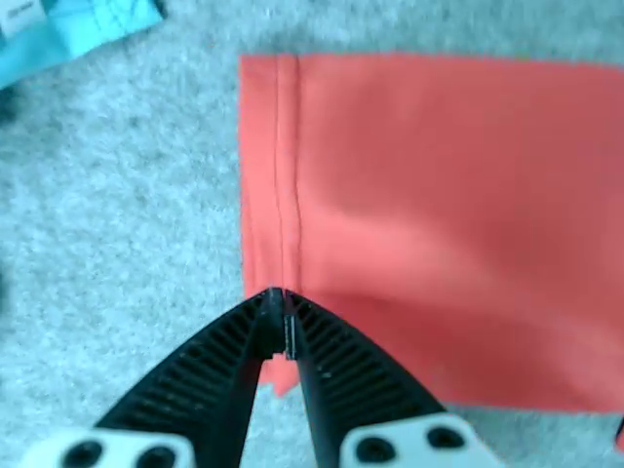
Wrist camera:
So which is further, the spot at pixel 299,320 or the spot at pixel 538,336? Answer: the spot at pixel 538,336
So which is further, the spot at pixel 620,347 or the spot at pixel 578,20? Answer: the spot at pixel 620,347
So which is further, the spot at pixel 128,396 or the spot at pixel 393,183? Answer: the spot at pixel 393,183
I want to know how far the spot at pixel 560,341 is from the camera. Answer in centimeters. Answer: 19.1 cm
